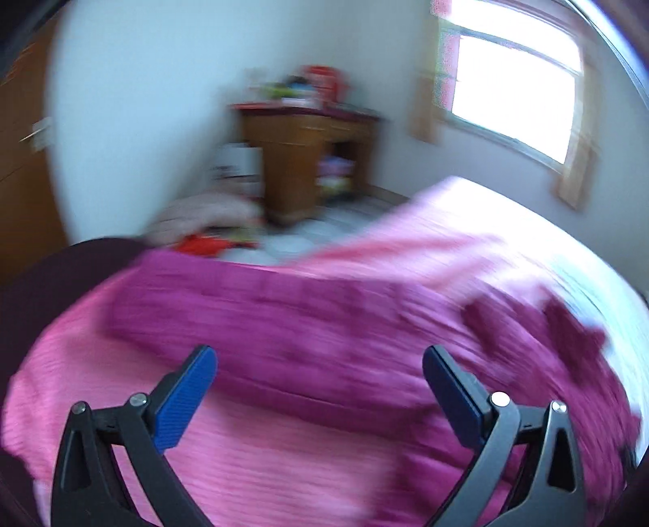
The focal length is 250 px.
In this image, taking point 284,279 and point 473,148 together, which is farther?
point 473,148

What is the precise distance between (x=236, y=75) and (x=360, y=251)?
1517 mm

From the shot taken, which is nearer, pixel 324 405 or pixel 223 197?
pixel 324 405

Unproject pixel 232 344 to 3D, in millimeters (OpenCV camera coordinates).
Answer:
(-66, 55, 182)

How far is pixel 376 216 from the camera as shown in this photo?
1.753 meters

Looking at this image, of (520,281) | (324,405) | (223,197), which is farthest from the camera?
(223,197)

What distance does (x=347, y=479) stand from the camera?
12.4 centimetres

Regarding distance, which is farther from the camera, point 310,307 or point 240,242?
point 240,242

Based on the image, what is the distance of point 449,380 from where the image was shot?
0.080 m

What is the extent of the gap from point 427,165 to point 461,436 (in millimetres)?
2148

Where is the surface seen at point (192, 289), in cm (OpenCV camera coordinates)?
(-11.7, 1.4, 21.3)

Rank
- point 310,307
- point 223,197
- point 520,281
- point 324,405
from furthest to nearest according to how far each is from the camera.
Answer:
1. point 223,197
2. point 520,281
3. point 310,307
4. point 324,405

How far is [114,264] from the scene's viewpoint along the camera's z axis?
26.2 cm

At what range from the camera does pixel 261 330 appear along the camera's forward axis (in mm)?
201

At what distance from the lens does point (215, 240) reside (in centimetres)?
115.8

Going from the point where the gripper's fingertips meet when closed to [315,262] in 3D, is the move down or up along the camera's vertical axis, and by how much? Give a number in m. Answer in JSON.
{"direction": "up", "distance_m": 0.051}

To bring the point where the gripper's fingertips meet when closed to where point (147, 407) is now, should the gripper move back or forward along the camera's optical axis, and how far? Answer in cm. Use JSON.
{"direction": "back", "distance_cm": 7.2}

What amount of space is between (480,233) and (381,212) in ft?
4.720

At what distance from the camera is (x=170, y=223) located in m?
1.052

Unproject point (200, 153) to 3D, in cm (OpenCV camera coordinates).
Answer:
(-68.3, -72.1, 122.8)

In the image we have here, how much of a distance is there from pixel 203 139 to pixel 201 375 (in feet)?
4.972

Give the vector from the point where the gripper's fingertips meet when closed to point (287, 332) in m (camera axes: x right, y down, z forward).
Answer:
(-0.024, 0.014, 0.073)

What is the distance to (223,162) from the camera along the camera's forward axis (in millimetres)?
1292

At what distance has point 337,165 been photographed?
161.9 cm

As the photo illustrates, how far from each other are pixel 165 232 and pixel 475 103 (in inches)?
94.47

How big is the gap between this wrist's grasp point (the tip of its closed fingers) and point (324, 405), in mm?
64

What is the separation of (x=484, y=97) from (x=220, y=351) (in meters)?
2.356
